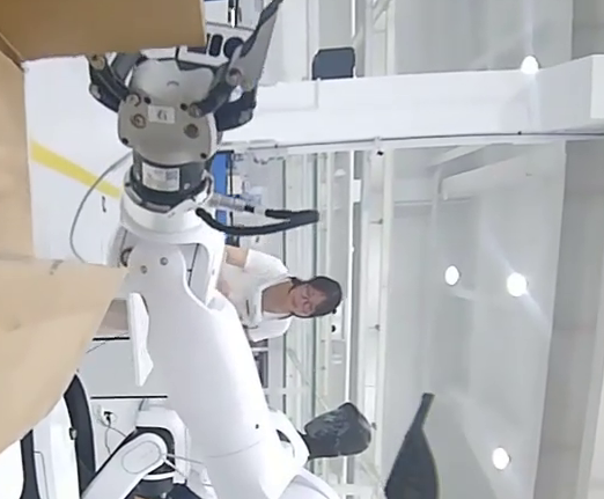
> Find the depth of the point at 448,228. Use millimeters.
7140mm
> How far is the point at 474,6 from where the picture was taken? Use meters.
6.529m
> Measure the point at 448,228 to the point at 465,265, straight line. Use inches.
18.8in
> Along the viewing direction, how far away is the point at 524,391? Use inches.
248.5in
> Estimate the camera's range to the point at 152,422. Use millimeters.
1984mm
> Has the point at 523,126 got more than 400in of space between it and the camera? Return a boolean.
false
